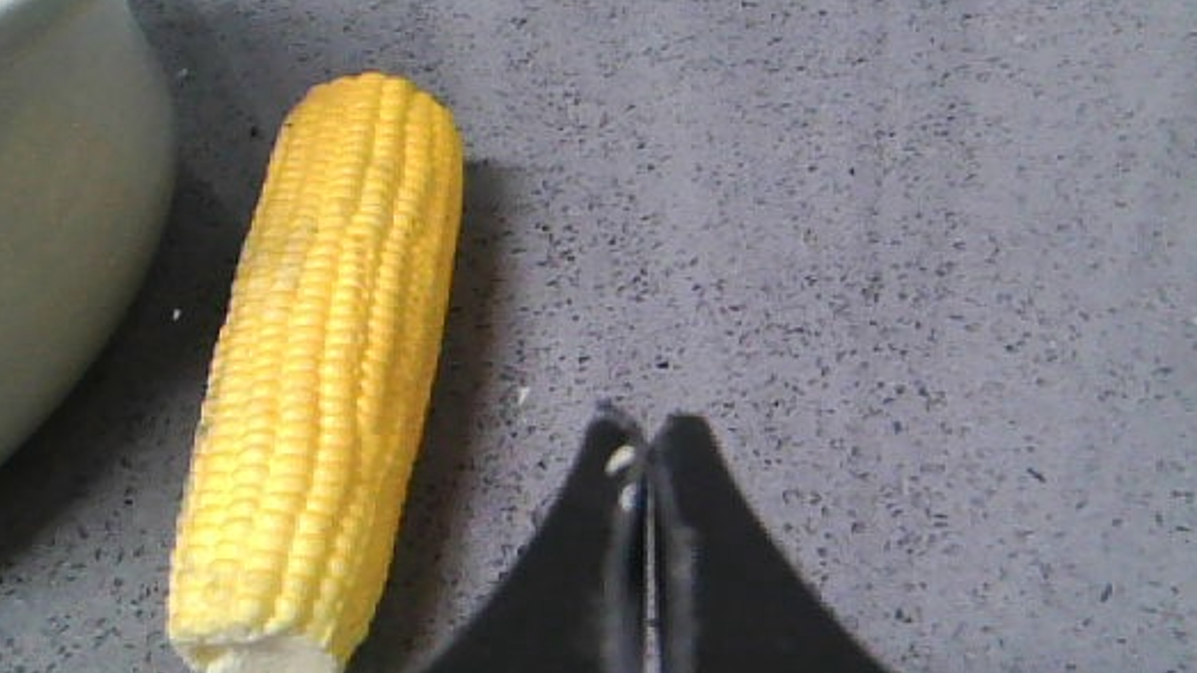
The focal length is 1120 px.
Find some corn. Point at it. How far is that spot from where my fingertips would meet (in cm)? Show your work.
Where the fingertips would meet: at (651, 495), depth ~ 11.7 cm
Corn: at (323, 365), depth ~ 23.5 cm
Ahead = object depth - fingertip depth = 23.5 - 11.7 = 11.8 cm
Right of the fingertips ~ -6.8 cm
Down from the fingertips ~ 0.5 cm
Distance = sqrt(ahead**2 + right**2 + down**2) = sqrt(11.8**2 + (-6.8)**2 + 0.5**2) = 13.6 cm
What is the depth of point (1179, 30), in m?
0.355
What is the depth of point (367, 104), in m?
0.291
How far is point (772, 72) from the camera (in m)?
0.362
